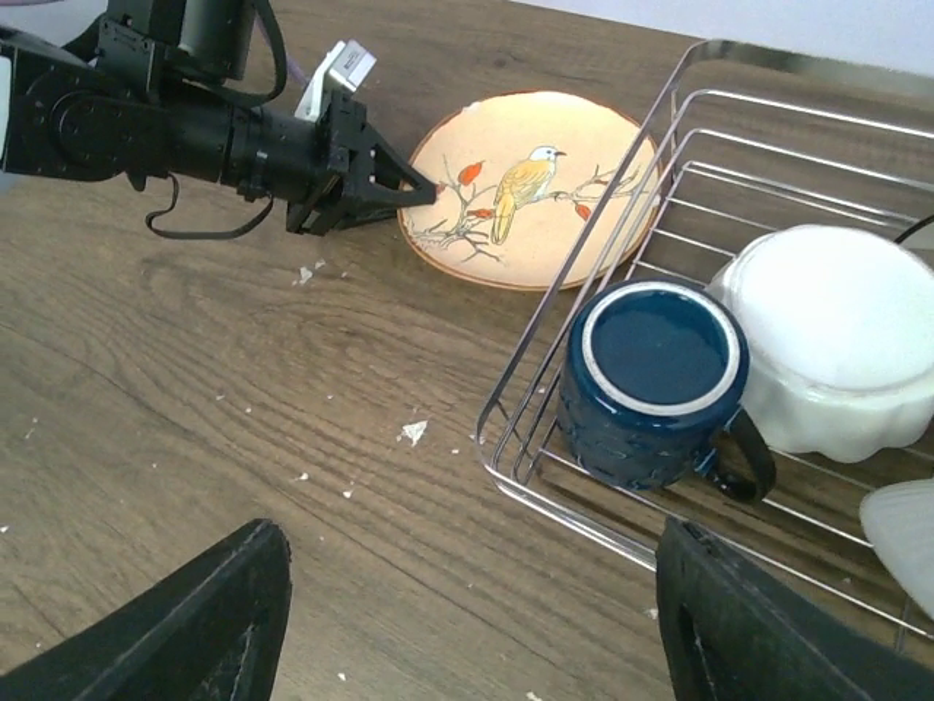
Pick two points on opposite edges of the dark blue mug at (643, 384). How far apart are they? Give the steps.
Actual span ≈ 7.8 cm
Edge pixels: (562, 375), (742, 395)
Span in the image = √((742 − 562)² + (395 − 375)²) = 181 px
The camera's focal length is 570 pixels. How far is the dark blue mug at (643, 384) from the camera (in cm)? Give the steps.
Depth = focal length × actual span ÷ span in the image = 570 × 7.8 ÷ 181 = 24.6 cm
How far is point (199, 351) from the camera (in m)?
0.431
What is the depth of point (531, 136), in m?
0.470
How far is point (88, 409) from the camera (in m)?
0.420
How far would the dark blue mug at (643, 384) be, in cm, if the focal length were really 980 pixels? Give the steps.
Depth = focal length × actual span ÷ span in the image = 980 × 7.8 ÷ 181 = 42.2 cm
